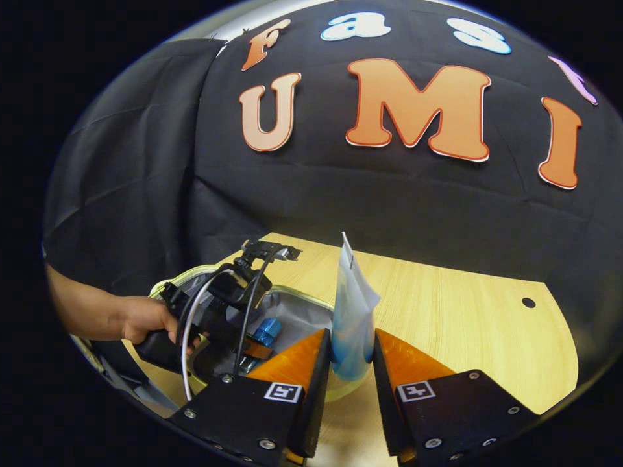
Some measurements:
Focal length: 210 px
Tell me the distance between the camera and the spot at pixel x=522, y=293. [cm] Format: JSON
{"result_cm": 36.3}
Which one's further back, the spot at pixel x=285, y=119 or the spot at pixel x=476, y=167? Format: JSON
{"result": "spot at pixel x=285, y=119"}
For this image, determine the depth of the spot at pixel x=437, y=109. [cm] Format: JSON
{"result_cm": 33.0}
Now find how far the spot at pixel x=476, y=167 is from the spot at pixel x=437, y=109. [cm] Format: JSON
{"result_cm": 18.3}
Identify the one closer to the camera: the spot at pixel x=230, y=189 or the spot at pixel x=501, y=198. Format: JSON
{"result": "spot at pixel x=501, y=198"}
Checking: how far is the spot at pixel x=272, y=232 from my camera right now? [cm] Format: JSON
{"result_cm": 83.3}
